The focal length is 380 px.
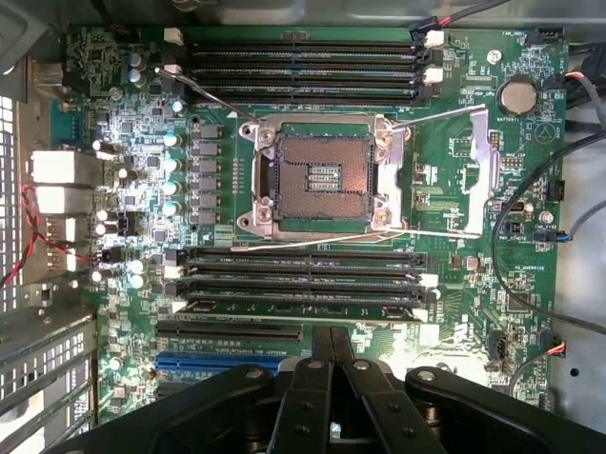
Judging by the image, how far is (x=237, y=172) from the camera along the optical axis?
228 millimetres

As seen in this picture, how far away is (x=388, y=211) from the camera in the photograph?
0.220 m

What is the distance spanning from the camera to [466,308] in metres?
0.227

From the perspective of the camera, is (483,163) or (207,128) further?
(207,128)

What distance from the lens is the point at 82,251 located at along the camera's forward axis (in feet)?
0.744

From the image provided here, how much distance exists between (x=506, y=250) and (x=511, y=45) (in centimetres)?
12.1

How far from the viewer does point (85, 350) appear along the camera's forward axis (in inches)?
8.90

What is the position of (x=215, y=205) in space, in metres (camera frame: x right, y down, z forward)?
(-0.052, -0.013, 0.224)

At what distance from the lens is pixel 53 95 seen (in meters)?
0.219

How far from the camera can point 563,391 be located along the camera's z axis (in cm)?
24.1

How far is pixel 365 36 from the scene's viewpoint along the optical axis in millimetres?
221

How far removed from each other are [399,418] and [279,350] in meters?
0.163

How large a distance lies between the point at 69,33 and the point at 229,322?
0.670ft

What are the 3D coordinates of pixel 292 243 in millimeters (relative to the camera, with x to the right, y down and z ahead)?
(-7, 10, 228)

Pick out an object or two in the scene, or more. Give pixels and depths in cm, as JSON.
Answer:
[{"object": "ram", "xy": [302, 305], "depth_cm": 22.7}, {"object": "CPU socket", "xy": [321, 180], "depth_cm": 22.5}]

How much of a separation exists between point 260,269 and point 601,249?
0.207 metres

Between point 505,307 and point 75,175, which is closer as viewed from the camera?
point 75,175

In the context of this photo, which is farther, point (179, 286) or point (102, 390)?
point (102, 390)
